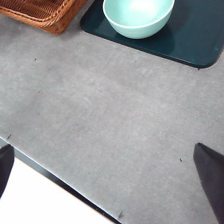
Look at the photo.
the bowl located at <138, 6> alignment move from the gripper's centerline: 67 millimeters right, then 56 millimeters up
remaining stroke from the gripper tips to the bowl located at <138, 6>: 391 millimeters
